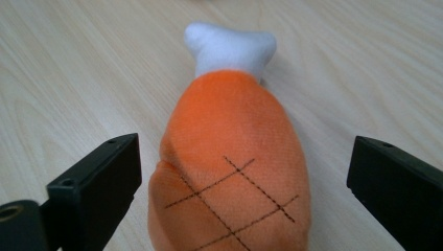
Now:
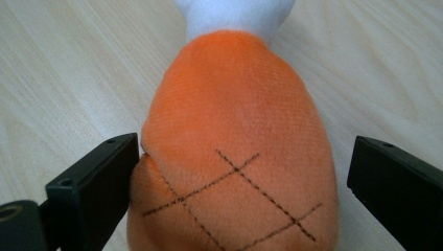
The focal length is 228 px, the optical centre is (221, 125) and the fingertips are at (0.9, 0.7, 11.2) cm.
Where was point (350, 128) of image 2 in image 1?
[323, 140]
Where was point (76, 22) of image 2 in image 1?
[100, 61]
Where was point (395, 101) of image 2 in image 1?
[359, 119]
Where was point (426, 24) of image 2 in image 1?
[380, 57]
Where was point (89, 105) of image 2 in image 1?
[110, 127]
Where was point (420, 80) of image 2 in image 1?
[378, 100]
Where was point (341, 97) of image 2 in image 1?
[314, 116]
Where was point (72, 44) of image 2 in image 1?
[96, 78]
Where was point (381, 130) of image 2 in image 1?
[348, 142]
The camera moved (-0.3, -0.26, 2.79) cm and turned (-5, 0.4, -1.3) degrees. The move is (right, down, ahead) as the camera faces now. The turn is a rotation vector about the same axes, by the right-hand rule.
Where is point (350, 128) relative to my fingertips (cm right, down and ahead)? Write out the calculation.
Match in image 1: (323, 140)
Lens distortion: small
Without the rotation = (323, 140) rotated by (5, -0.4, 1.3) degrees = (321, 122)
Parallax in x = 321 - 350 = -29 px
Pixels from centre = 321 - 221 = 100 px
Depth = (focal length · move right - pixels from centre · move ahead) / parallax = (228 · (-0.3) - 100 · 2.79) / (-29) = (-68.4 - 279) / (-29) = -347.4 / (-29) = 12.0 cm
Right of the camera = (x - centre x) · depth / focal length = (350 - 221) · 12.0 / 228 = 6.8 cm
Down from the camera = (y - centre y) · depth / focal length = (128 - 125) · 12.0 / 228 = 0.2 cm
From the fingertips = (right, down, depth) - fingertips = (6.8, 0.2, 12.0) - (0.9, 0.7, 11.2) = (5.9, -0.5, 0.8) cm
Is that point where the fingertips would close? no
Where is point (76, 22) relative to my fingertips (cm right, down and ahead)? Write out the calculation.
Match in image 1: (100, 61)
Lens distortion: small
Without the rotation = (100, 61) rotated by (5, -0.4, 1.3) degrees = (96, 36)
Parallax in x = 96 - 76 = 20 px
Pixels from centre = 96 - 221 = -125 px
Depth = (focal length · move right - pixels from centre · move ahead) / parallax = (228 · (-0.3) - (-125) · 2.79) / 20 = (-68.4 - (-348.75)) / 20 = 280.35 / 20 = 14.0 cm
Right of the camera = (x - centre x) · depth / focal length = (76 - 221) · 14.0 / 228 = -8.9 cm
Down from the camera = (y - centre y) · depth / focal length = (22 - 125) · 14.0 / 228 = -6.3 cm
From the fingertips = (right, down, depth) - fingertips = (-8.9, -6.3, 14.0) - (0.9, 0.7, 11.2) = (-9.8, -7.0, 2.8) cm
Is that point where the fingertips would close? no
